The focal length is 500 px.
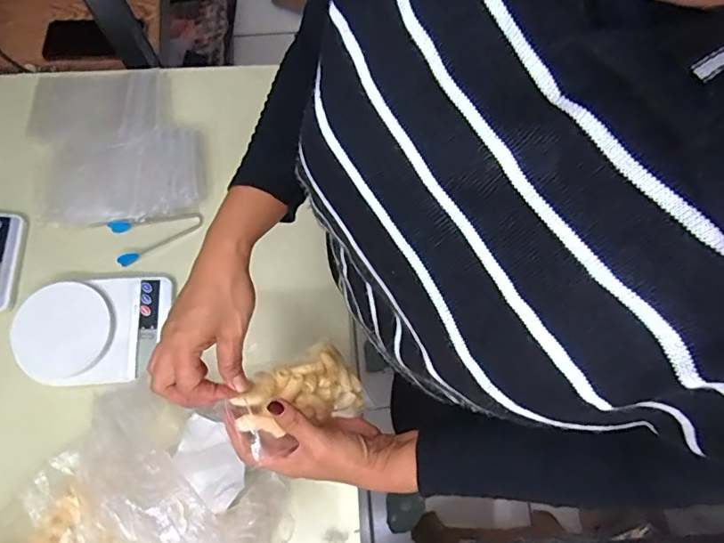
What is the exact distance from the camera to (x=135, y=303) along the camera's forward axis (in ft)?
2.04

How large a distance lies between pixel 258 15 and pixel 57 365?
133.5 centimetres

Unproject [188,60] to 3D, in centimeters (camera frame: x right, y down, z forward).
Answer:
(-46.0, -55.7, 133.0)

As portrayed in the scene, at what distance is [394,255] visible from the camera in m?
0.28

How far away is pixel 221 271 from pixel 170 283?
0.920ft

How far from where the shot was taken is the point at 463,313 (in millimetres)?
252

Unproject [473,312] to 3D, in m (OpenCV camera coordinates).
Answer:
(0.055, 0.020, 0.248)

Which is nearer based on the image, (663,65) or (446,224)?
(663,65)

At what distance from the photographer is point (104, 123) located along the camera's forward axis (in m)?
0.68

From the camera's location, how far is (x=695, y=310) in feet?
0.61

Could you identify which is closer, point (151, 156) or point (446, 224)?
point (446, 224)

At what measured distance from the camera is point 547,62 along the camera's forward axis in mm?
196

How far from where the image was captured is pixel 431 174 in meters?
0.25

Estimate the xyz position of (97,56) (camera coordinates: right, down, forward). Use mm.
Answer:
(-437, -356, 830)

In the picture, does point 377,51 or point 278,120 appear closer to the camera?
point 377,51

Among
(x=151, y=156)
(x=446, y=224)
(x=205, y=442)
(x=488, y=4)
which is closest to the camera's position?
(x=488, y=4)

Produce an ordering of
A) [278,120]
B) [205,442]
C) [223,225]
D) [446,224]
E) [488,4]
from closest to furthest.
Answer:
[488,4], [446,224], [223,225], [278,120], [205,442]

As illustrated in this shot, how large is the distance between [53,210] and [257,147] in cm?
37.1

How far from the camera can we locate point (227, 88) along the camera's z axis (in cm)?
70.6

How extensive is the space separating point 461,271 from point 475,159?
5.4 centimetres

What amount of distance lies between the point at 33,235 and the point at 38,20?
0.48 metres

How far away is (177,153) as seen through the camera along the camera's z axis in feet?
2.13

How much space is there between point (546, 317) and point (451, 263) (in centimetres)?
5.3
